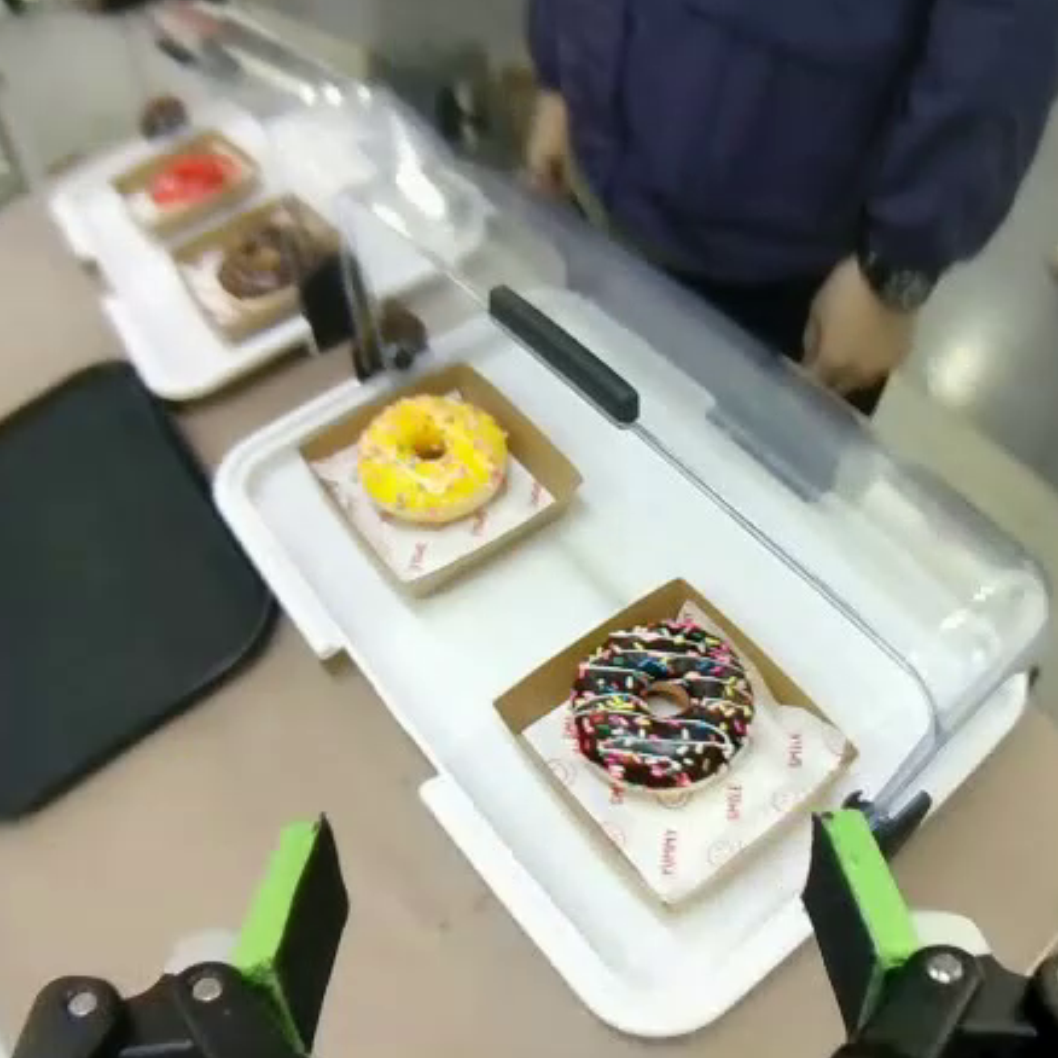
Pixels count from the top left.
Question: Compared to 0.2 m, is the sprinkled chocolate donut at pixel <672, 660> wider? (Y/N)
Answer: N

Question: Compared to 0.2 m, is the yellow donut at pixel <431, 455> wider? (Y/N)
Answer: N

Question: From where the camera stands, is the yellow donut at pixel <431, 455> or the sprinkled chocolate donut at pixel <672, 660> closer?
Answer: sprinkled chocolate donut

